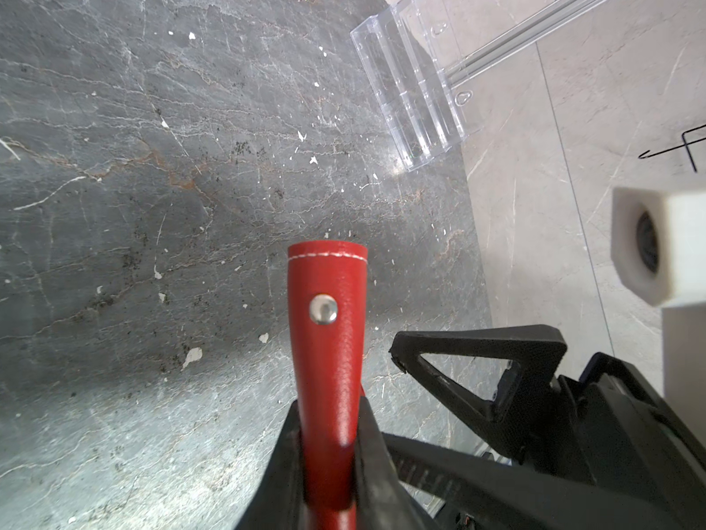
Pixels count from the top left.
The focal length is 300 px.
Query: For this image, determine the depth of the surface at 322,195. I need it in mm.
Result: 295 mm
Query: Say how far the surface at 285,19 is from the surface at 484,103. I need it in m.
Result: 0.60 m
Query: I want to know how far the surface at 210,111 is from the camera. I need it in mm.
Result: 212 mm
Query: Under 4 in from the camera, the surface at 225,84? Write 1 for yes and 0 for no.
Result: 0
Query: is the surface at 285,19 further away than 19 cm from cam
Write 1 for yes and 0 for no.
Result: 1
